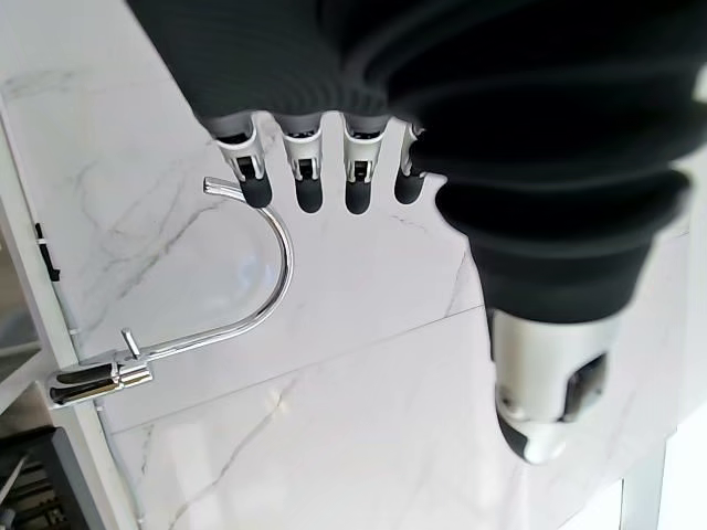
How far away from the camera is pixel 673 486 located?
53.26 inches

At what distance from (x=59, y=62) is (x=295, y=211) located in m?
0.36

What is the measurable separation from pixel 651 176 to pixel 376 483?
79.6cm

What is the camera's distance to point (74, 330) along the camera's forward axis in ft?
1.55

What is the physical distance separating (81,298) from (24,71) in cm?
30.2

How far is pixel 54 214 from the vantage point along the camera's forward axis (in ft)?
1.49

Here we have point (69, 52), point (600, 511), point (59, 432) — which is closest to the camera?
point (59, 432)

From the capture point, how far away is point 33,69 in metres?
0.43

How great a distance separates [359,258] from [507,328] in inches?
23.49

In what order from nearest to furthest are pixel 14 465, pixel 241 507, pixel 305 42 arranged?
1. pixel 305 42
2. pixel 14 465
3. pixel 241 507

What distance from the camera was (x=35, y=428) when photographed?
360 millimetres

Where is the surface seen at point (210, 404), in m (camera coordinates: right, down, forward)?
(-0.243, 0.191, 0.560)

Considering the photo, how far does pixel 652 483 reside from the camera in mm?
1315

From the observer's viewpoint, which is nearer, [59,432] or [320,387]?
[59,432]

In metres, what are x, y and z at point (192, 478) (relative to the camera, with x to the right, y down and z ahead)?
(-0.269, 0.309, 0.556)

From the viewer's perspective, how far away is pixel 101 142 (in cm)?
47.3

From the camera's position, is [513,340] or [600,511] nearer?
[513,340]

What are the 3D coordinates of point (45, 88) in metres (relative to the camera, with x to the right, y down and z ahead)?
(-0.411, -0.262, 0.441)

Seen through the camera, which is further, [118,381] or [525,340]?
[118,381]

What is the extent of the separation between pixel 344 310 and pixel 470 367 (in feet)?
1.22

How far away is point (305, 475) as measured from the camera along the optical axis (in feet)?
2.12

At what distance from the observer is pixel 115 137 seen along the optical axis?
0.48 meters

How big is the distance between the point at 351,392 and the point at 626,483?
1.22 meters
